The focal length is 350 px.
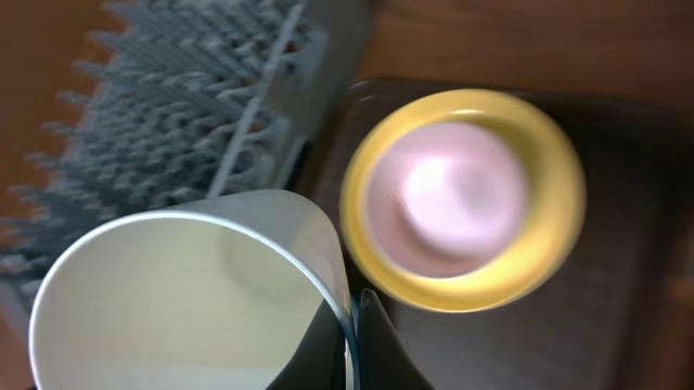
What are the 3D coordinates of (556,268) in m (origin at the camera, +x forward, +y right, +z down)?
(0.256, 0.156, 0.055)

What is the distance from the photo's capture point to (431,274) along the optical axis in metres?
0.263

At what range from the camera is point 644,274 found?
231 millimetres

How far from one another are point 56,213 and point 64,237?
42 mm

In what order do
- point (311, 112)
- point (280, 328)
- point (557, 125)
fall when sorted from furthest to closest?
point (311, 112) → point (557, 125) → point (280, 328)

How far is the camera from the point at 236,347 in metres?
0.127

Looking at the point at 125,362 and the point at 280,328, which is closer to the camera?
the point at 125,362

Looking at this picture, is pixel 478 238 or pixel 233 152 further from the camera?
pixel 233 152

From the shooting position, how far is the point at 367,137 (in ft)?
1.190

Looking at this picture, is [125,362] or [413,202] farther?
[413,202]

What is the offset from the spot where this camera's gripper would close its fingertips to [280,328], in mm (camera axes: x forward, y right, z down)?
(43, -25, 18)

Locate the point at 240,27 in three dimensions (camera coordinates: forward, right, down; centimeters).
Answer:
(48.7, -14.4, -23.1)

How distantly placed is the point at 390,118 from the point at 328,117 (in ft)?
0.269

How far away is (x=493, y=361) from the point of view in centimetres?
25.9

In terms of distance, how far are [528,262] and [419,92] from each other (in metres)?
0.184

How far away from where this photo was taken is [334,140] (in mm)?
380

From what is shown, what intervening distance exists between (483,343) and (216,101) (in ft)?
1.384

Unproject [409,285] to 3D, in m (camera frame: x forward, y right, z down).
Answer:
(0.290, 0.054, 0.076)

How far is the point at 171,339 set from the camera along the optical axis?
111 mm

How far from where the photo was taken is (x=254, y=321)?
137mm

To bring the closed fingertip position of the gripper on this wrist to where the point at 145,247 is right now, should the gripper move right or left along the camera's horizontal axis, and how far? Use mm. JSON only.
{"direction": "left", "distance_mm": 55}

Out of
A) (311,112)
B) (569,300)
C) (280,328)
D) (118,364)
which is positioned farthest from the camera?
(311,112)

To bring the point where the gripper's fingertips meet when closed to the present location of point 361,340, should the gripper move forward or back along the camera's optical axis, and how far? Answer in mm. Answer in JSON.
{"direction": "back", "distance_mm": 27}

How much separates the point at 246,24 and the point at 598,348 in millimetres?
515

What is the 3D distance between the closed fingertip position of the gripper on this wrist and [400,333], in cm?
22.3

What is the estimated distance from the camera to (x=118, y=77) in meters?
0.584

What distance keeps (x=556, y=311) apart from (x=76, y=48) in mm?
756
